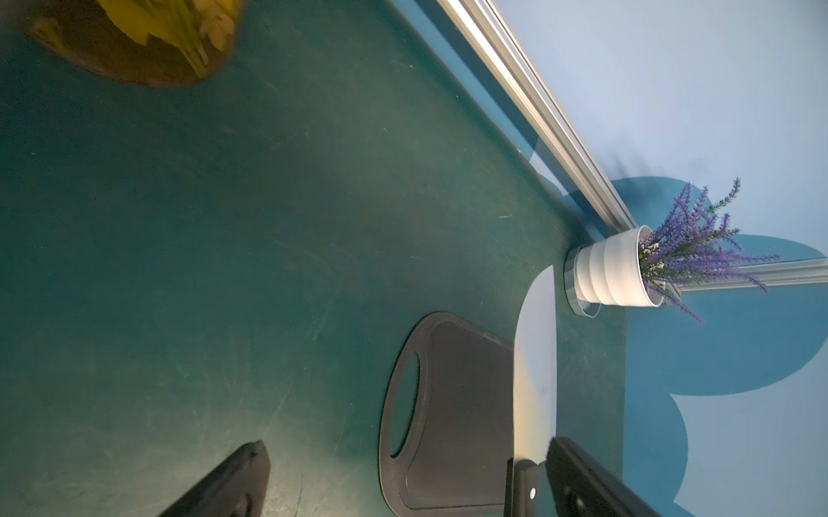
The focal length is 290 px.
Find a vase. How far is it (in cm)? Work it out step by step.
Pixel: (608, 273)
Opposite edges: (609, 237), (620, 305)
Size in the image = √((620 − 609)² + (305 − 237)²) = 69 px
Actual size ≈ 10.7 cm
Distance from the camera = focal length × actual size ÷ size in the image = 290 × 10.7 ÷ 69 = 45.0 cm
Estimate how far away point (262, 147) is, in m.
0.228
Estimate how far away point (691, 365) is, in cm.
61.5
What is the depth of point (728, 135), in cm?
38.0
